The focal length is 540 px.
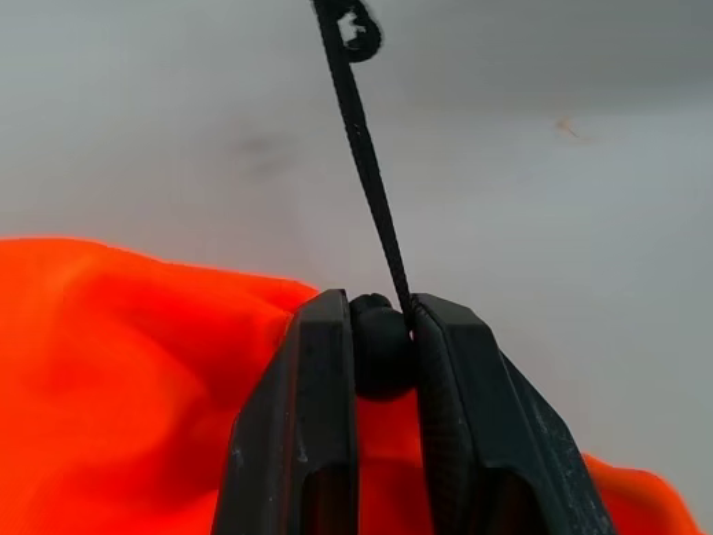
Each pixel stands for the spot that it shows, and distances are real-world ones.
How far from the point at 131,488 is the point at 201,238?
0.198ft

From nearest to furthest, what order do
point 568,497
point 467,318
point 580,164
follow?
point 568,497, point 467,318, point 580,164

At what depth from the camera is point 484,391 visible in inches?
2.72

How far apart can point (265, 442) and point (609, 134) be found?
5.63 inches

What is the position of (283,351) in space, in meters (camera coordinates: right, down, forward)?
(-0.010, 0.012, 0.077)

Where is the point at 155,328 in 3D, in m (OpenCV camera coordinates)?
(-0.040, 0.012, 0.105)

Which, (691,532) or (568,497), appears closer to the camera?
(568,497)

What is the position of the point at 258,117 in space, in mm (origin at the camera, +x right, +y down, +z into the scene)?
(-29, -44, 159)

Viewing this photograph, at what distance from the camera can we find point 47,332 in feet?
0.326

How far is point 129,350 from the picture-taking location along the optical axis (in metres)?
0.102

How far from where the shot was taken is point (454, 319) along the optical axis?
3.25 inches

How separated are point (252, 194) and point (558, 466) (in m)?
0.104

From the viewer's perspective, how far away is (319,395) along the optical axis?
6.7 centimetres

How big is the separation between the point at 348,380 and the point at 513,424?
21 millimetres

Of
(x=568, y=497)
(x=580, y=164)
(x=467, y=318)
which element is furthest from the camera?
(x=580, y=164)

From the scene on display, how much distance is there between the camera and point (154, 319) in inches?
4.16

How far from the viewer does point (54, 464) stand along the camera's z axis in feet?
0.293

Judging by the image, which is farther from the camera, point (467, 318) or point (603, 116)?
point (603, 116)

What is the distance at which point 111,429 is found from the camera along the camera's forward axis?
0.307ft

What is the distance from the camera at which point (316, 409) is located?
0.065 meters

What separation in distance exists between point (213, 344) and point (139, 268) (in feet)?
0.074
